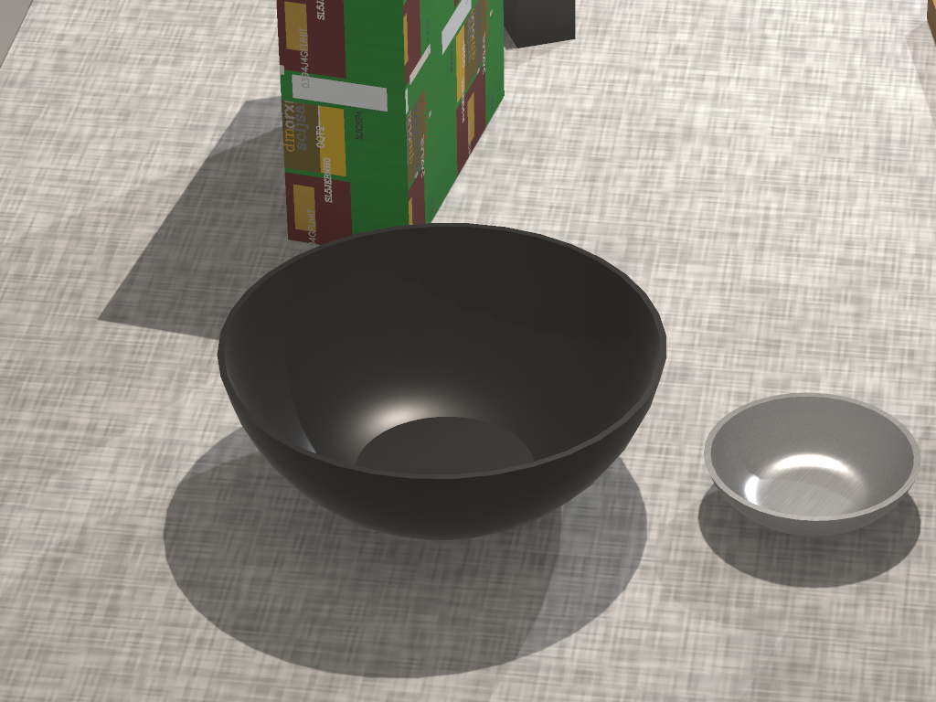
What distance separates the spot at (346,460) from the camera? Round it.
Answer:
About 1.7 metres.
What distance separates the bowl at pixel (812,462) from the camera? Round it.
Answer:
About 1.7 metres.
What distance separates the spot at (414,8) from the camera? Round it.
Answer:
About 1.8 metres.
What distance separates the spot at (312,242) from the camera? Round it.
Answer:
About 1.9 metres.
What distance separates the spot at (357,107) from the camera? Round it.
Answer:
About 1.8 metres.
What distance separates the spot at (136,208) from the camera? Round it.
Answer:
About 1.9 metres.
